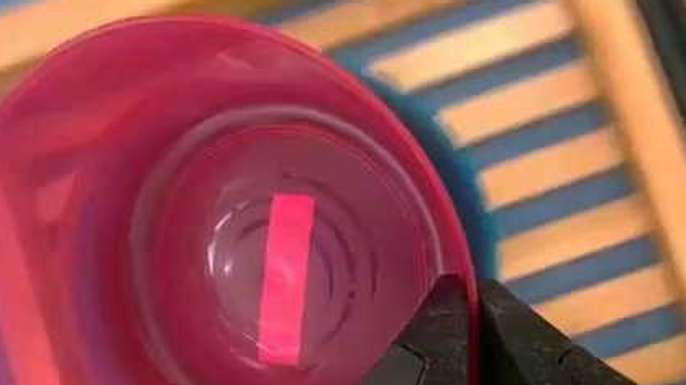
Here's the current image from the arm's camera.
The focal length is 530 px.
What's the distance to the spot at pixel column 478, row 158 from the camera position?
18.6 cm
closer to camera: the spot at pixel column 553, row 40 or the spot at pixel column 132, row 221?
the spot at pixel column 132, row 221
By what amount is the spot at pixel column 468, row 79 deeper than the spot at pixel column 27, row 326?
5.9 cm
